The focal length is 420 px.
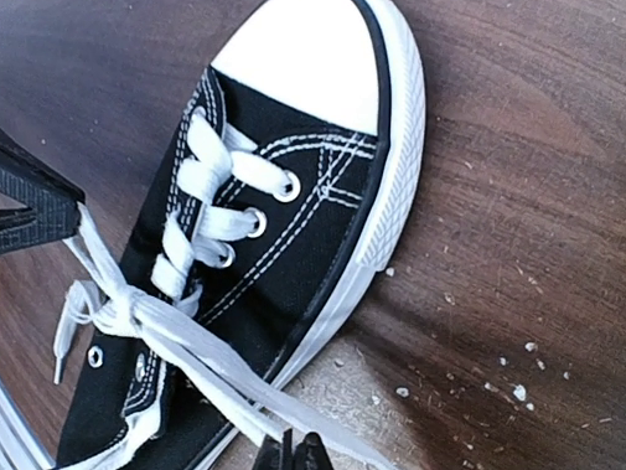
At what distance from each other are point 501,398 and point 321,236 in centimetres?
8.0

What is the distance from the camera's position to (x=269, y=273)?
5.10 inches

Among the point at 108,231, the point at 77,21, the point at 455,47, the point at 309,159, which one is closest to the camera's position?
the point at 309,159

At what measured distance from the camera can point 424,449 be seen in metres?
0.129

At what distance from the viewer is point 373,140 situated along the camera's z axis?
0.390 feet

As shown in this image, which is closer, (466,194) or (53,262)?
(466,194)

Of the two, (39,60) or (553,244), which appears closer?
(553,244)

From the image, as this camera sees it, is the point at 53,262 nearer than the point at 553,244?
No

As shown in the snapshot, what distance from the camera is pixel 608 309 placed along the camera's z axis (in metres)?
0.113

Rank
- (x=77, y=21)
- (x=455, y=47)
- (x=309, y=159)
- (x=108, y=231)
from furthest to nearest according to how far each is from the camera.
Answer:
(x=77, y=21), (x=108, y=231), (x=455, y=47), (x=309, y=159)

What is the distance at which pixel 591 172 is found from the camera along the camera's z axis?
0.120m

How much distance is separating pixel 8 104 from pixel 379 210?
323 mm

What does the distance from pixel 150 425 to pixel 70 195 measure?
8.3 cm

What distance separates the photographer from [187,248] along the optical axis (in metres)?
0.121

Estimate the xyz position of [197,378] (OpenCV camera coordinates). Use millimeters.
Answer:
(-30, 38, 103)

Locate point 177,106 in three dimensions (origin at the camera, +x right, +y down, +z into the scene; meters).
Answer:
(-0.065, -0.063, 0.191)

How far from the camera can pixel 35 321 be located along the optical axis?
215mm

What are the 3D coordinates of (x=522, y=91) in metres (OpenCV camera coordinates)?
(0.076, -0.051, 0.132)

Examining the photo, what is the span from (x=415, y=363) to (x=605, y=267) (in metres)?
0.072

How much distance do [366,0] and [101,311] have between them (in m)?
0.132

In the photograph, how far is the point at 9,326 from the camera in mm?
228

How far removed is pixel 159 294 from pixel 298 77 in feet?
0.269

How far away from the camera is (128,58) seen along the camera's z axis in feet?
0.696
